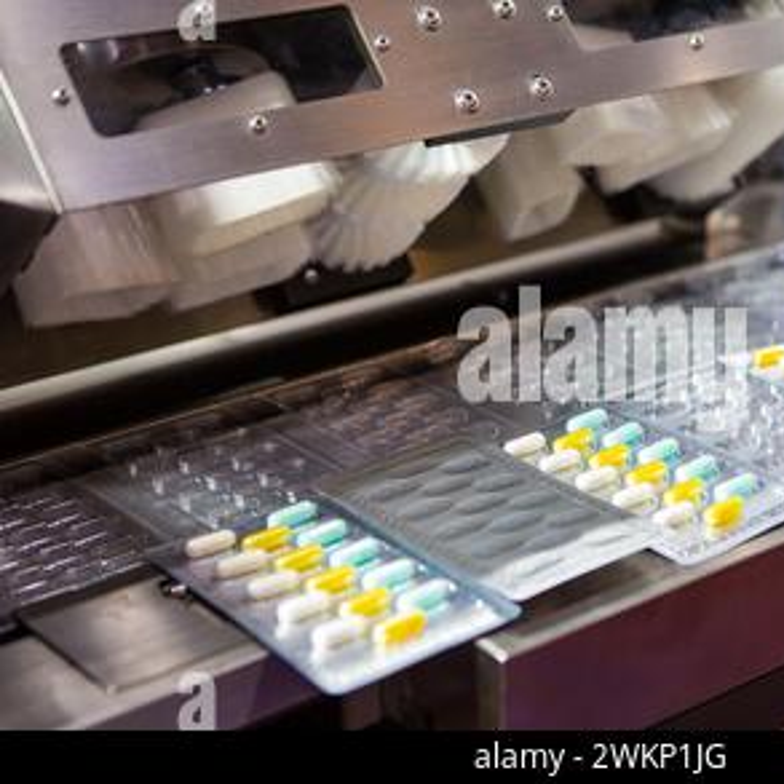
Longest side of the blister pack near (333, 595) — how long? Give it in centimetres. Tell me briefly.
The true length of the blister pack near (333, 595), not its pixel size, is 11.0cm.
Camera distance of the blister pack near (333, 595)? Give it in centimetres. Tell me briefly.
The blister pack near (333, 595) has a depth from the camera of 73.1cm.
